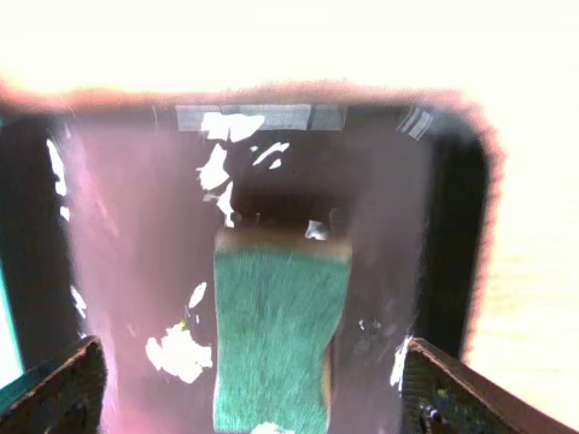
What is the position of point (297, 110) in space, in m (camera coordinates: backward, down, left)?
(-0.167, -0.045, -0.003)

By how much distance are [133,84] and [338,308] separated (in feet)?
0.428

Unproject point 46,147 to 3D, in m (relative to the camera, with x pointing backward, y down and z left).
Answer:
(-0.171, -0.032, 0.113)

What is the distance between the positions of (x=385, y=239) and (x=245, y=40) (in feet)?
0.349

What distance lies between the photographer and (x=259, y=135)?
170 millimetres

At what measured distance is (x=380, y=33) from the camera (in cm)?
16.0

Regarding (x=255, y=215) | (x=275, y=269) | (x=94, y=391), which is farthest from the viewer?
(x=255, y=215)

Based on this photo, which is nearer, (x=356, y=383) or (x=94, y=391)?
(x=94, y=391)

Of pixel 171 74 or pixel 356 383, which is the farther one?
pixel 356 383

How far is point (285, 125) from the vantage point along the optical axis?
16.9 cm

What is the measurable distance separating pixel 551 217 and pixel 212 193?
0.492 ft

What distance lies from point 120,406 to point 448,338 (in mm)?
180

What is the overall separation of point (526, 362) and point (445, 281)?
0.237 feet

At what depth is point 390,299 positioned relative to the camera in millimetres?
192

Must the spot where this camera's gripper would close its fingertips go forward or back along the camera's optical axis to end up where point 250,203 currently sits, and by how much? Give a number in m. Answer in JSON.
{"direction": "forward", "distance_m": 0.085}

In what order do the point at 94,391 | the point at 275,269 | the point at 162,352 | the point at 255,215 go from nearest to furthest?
1. the point at 94,391
2. the point at 275,269
3. the point at 255,215
4. the point at 162,352

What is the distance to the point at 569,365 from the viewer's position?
0.666 ft

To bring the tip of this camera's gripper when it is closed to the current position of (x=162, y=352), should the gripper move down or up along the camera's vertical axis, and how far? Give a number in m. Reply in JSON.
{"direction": "down", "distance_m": 0.039}

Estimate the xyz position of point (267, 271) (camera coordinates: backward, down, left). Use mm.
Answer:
(-158, 22, 9)

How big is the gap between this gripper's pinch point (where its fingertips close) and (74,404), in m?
0.040

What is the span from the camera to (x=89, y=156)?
0.173 m

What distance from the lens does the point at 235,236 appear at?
0.603ft

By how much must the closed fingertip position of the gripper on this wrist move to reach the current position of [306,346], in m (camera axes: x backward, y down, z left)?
(-0.073, 0.020, -0.016)

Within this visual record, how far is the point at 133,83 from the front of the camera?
166 mm

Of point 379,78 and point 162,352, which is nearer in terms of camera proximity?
point 379,78

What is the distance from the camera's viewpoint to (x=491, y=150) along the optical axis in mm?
173

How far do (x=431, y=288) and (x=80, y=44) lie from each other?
0.625ft
